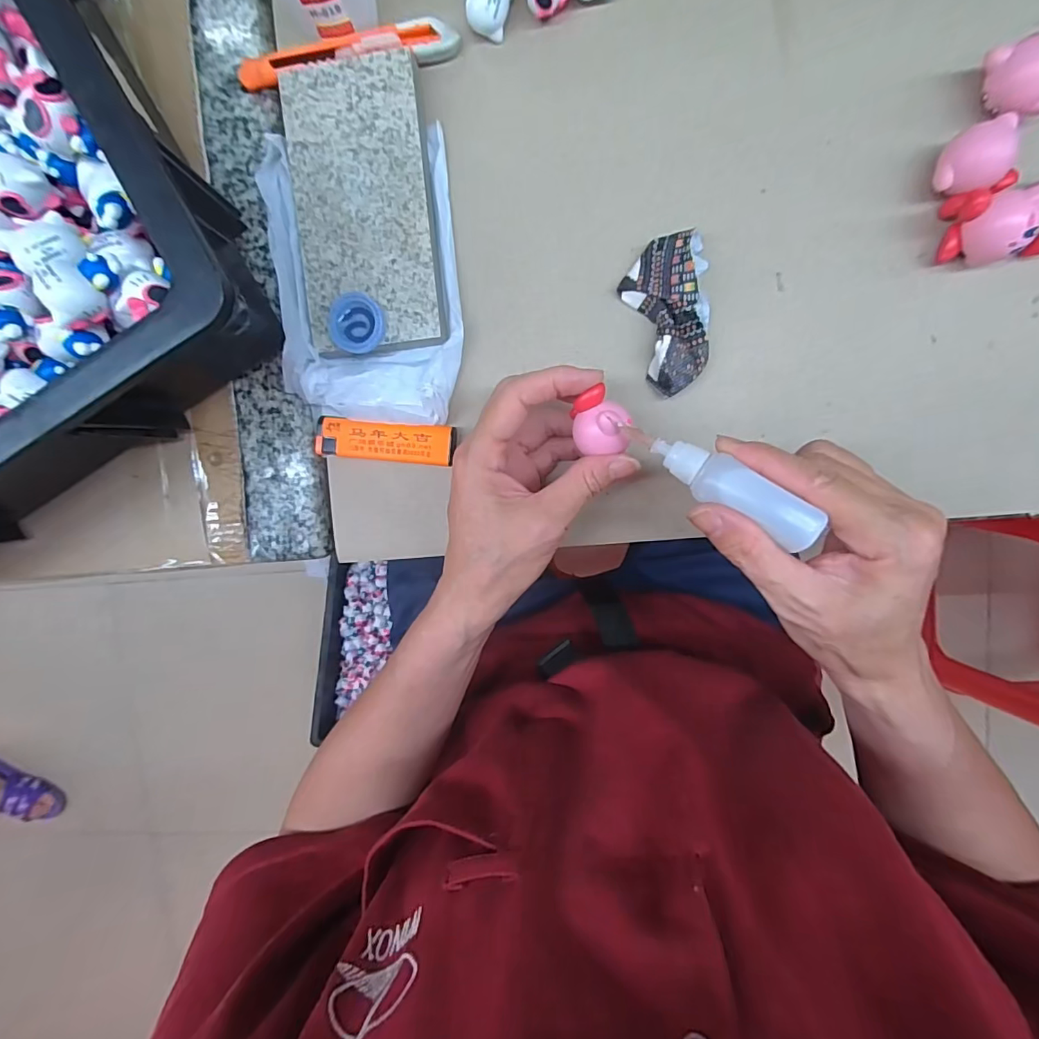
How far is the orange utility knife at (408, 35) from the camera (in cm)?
27.5
